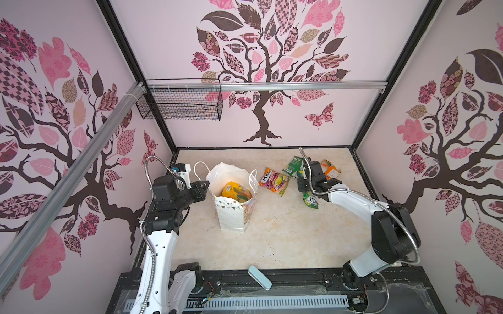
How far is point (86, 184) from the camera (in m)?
0.631
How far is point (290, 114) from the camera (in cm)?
110.5
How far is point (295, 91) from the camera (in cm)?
99.5
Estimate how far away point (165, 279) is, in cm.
43.9
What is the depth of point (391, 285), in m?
0.749
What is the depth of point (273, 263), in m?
0.804
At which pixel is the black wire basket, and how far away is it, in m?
(203, 97), 0.956 m
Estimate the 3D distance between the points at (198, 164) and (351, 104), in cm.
91.1
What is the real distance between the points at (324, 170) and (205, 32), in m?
0.880
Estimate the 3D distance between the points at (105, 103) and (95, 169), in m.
0.248
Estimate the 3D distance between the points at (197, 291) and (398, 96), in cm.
125.0
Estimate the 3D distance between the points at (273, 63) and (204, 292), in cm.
101.1
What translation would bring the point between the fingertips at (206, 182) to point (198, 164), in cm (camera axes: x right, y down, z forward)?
-1.4, -7.1, -5.2
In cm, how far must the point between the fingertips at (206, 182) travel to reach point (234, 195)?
16.8
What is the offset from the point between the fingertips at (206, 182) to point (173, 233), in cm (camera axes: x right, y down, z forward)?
-1.8, 10.8, -25.2
